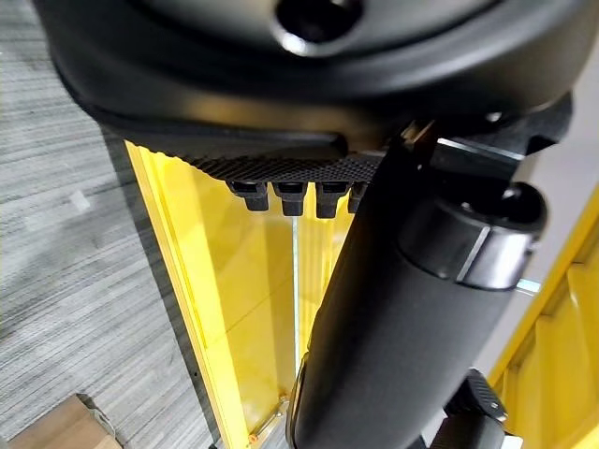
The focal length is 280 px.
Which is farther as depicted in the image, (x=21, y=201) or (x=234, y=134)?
(x=21, y=201)

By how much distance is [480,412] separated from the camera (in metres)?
0.194

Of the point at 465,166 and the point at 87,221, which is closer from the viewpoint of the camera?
the point at 465,166

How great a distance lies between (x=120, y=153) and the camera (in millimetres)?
655

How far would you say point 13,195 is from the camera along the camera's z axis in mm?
532

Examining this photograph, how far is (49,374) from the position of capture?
64.8cm

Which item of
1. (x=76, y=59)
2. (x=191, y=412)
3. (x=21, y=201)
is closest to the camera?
(x=76, y=59)

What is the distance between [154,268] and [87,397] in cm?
36.1

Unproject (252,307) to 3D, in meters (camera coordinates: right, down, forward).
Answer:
(-0.217, 0.238, 0.985)

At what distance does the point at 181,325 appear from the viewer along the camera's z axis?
0.924 meters

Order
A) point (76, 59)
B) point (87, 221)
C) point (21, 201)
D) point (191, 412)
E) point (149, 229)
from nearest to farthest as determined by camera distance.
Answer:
point (76, 59), point (21, 201), point (87, 221), point (149, 229), point (191, 412)

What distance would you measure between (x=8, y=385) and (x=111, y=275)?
0.293 m

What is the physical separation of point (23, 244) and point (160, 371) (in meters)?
0.546

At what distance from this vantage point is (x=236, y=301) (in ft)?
2.954

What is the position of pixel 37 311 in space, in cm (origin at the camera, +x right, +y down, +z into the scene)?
(-59.6, 15.4, 60.4)

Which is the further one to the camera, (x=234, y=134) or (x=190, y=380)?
(x=190, y=380)

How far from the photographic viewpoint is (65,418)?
25.23 inches

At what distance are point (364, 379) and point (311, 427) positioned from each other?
0.99 inches

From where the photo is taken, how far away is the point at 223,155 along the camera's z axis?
72 mm

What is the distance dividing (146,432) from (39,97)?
38.58 inches

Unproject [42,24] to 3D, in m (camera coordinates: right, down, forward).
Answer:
(-0.045, -0.035, 0.045)

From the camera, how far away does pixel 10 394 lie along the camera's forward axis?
0.595m

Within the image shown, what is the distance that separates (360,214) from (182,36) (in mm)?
46
